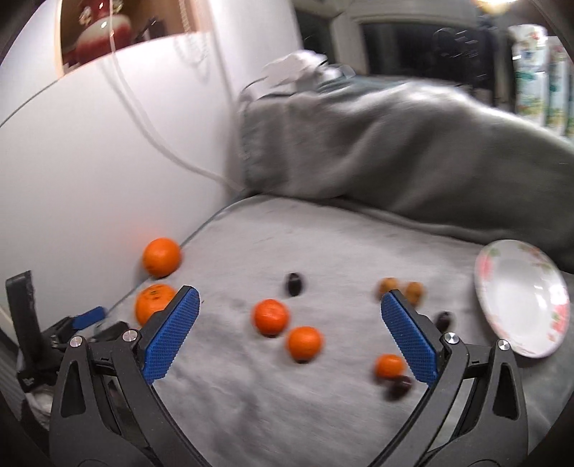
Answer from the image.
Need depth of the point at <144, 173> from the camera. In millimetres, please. Approx. 299 millimetres
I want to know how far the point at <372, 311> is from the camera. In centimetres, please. Approx. 22.4 centimetres
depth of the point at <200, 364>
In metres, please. Approx. 0.204 metres
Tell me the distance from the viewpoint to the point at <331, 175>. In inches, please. Approx. 12.9 inches
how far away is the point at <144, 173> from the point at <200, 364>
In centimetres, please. Approx. 29.6 centimetres
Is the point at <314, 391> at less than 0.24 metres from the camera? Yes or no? Yes
